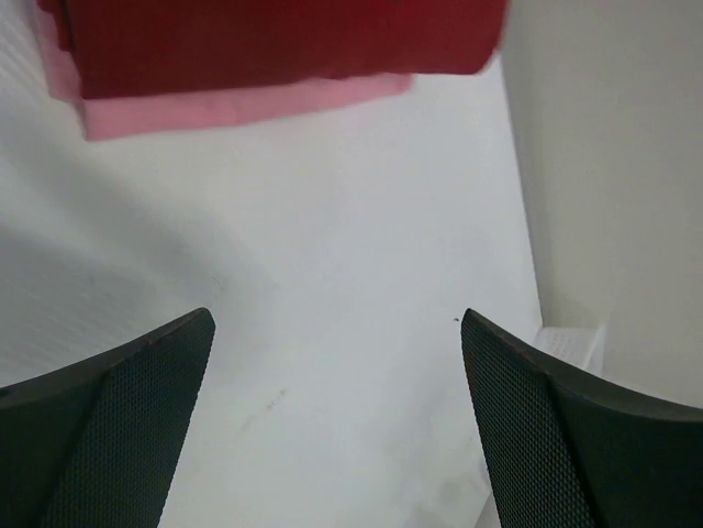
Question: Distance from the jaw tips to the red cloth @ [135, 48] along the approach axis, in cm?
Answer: Close to 9.6 cm.

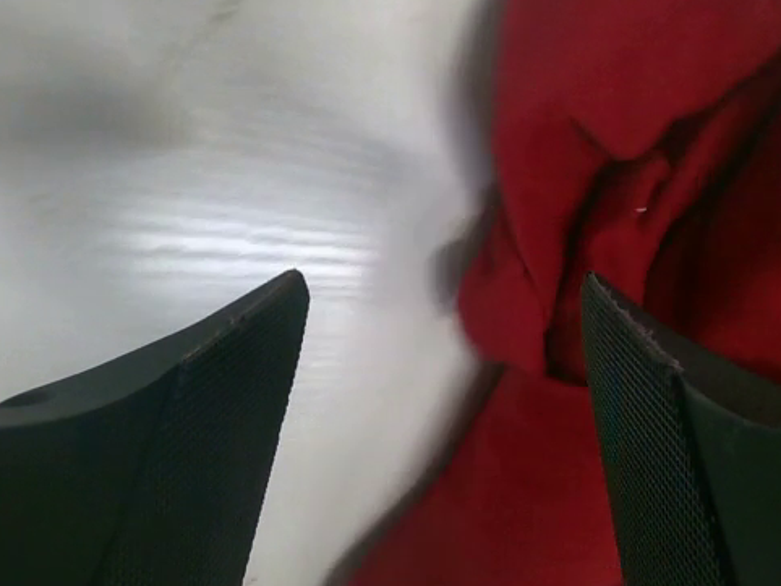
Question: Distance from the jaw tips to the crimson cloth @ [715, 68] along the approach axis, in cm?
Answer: Close to 10.9 cm.

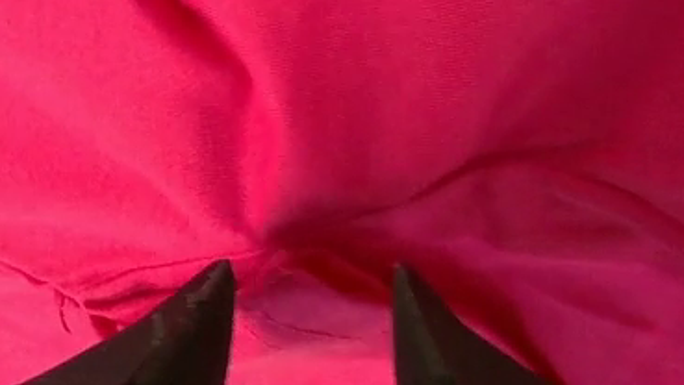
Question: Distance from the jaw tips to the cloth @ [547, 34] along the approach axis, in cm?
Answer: Close to 2.1 cm.

